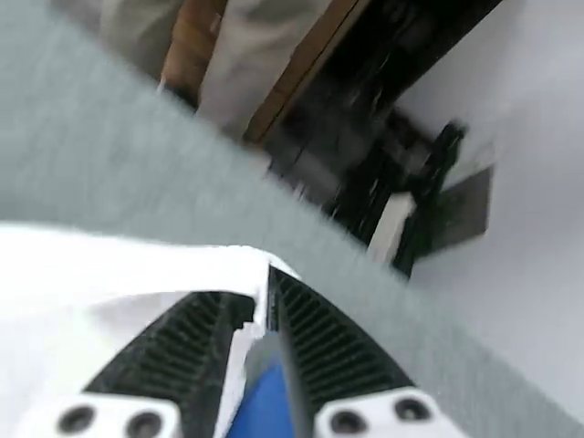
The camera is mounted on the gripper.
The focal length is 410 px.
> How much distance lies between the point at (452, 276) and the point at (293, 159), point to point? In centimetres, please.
Best guess: 56.2 cm.
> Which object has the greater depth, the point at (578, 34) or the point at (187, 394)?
I think the point at (578, 34).
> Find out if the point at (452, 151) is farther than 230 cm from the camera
No
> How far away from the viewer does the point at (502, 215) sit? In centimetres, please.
It's 99.5 cm away.
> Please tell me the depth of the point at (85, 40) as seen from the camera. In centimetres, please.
35.2 cm.
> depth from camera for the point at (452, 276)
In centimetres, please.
Around 101.2 cm.
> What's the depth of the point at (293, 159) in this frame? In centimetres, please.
126.9 cm or so.
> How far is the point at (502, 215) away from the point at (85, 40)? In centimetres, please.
~95.2 cm
